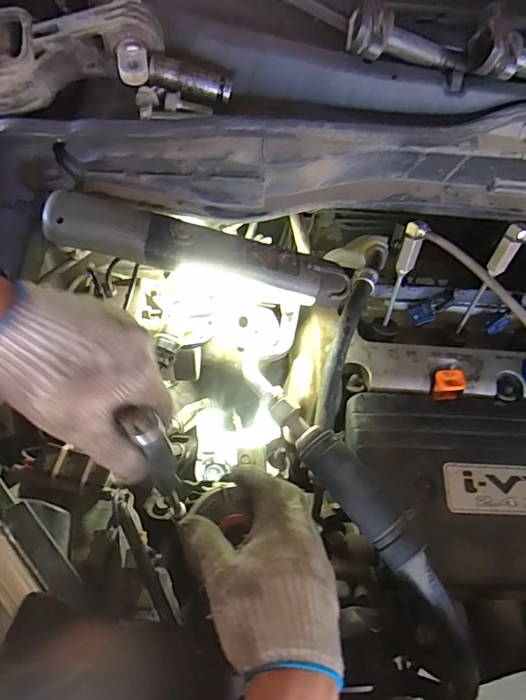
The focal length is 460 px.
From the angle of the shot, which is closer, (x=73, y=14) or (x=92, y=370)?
(x=92, y=370)

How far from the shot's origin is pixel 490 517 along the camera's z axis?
471 mm

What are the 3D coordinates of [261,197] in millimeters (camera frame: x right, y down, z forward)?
(-1, -160, 490)

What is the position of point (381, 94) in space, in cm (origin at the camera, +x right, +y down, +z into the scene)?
(11.9, -25.7, 47.3)

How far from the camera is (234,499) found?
0.383m

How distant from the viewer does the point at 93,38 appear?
1.488 ft

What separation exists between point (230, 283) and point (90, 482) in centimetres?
29.2

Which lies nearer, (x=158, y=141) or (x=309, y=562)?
(x=309, y=562)

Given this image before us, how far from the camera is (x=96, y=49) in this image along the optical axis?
1.546 feet

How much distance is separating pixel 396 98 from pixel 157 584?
1.658ft

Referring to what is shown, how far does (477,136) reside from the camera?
470 millimetres

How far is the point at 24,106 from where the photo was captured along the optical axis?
46.2 centimetres

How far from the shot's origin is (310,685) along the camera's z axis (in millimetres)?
262

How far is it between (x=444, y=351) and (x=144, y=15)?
1.564ft

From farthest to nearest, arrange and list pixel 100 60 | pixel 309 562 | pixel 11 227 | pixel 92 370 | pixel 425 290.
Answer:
pixel 425 290, pixel 100 60, pixel 11 227, pixel 309 562, pixel 92 370

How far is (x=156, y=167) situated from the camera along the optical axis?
0.469 metres

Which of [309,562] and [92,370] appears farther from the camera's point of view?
[309,562]

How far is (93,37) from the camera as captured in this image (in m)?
0.453

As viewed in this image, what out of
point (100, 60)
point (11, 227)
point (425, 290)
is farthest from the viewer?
point (425, 290)

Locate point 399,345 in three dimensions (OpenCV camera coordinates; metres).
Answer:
(0.168, -0.005, 0.564)

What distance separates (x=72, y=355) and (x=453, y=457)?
404 millimetres

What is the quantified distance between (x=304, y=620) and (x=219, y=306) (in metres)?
0.384

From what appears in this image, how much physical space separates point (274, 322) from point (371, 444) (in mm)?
189
